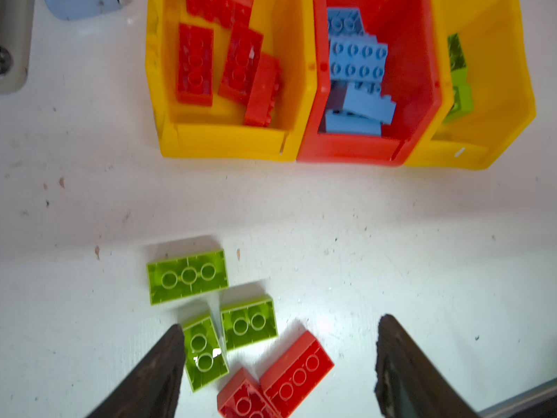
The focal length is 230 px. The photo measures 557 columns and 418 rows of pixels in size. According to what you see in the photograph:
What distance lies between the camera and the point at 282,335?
0.783 feet

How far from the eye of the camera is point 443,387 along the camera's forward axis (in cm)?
6.4

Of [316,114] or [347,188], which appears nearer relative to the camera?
[316,114]

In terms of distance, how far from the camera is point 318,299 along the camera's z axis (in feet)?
0.829

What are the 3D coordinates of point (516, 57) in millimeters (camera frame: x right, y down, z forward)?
(248, -149, 261)

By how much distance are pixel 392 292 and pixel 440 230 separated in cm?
10.1

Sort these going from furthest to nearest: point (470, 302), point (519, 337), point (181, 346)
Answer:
point (519, 337) > point (470, 302) > point (181, 346)

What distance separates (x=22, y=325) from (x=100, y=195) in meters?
0.111

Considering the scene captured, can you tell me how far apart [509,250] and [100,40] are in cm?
53.6

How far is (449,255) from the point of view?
1.015 ft

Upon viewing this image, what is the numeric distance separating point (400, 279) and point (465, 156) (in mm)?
148

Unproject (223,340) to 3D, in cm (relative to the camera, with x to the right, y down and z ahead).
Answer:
(-5.3, 11.6, 22.2)

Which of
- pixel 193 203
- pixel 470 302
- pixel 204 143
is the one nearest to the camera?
pixel 204 143

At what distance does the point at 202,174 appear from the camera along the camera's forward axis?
0.227 meters

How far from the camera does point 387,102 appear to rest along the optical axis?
0.787 ft

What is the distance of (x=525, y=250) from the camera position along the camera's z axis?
350 mm

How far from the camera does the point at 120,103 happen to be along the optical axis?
209 millimetres

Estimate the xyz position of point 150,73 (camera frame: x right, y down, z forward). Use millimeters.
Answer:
(-84, -83, 148)

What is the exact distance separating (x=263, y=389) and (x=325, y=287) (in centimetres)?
10.6

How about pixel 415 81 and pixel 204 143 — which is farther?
pixel 415 81

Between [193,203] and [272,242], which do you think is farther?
[272,242]

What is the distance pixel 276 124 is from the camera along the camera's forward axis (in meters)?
0.240

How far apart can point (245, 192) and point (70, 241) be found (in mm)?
158
